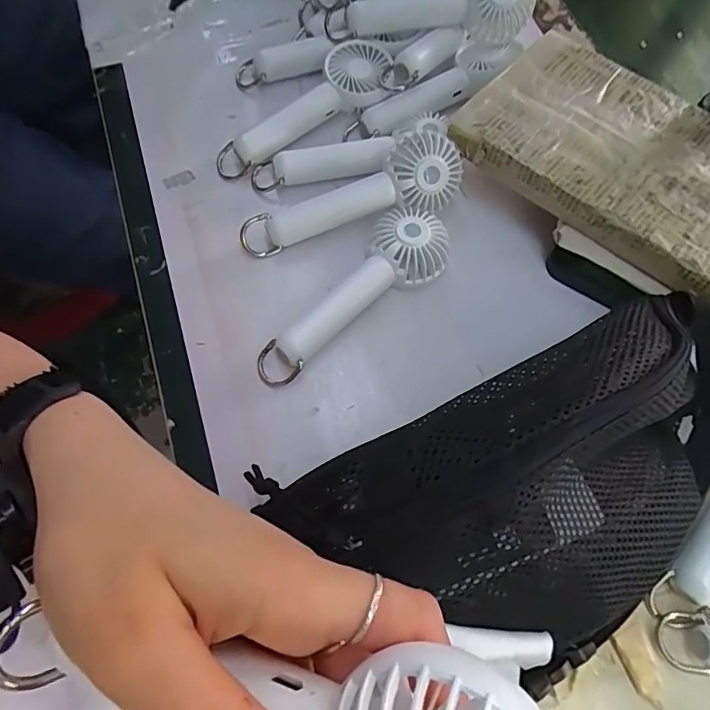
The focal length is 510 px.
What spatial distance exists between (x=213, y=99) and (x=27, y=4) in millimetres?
276

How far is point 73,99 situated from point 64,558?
797 millimetres

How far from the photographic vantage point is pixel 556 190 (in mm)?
341

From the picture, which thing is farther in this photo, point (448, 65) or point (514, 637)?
point (448, 65)

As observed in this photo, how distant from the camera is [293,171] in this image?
15.32 inches

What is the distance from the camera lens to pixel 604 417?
0.234 meters

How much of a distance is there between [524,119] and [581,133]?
4.0 cm

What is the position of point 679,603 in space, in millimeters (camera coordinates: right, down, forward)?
(183, 140, 287)

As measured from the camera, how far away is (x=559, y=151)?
348 mm

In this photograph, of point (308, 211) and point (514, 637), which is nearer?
point (514, 637)

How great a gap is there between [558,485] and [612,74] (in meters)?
0.323

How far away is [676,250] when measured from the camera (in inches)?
12.54

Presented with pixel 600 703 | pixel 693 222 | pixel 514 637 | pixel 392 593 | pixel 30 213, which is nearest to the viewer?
pixel 392 593

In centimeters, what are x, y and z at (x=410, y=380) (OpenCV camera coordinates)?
(3.8, 1.8, 34.7)

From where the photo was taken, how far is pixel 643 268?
330 mm

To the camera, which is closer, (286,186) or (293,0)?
(286,186)

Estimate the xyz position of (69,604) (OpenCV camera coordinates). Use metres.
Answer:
(-0.068, 0.060, 0.122)

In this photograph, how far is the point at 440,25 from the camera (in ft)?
1.375

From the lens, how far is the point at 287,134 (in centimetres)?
40.5

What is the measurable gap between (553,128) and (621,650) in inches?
12.90

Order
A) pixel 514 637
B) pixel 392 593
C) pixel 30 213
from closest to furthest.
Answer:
1. pixel 392 593
2. pixel 514 637
3. pixel 30 213

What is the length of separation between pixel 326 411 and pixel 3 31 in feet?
2.110

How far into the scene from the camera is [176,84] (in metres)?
0.463
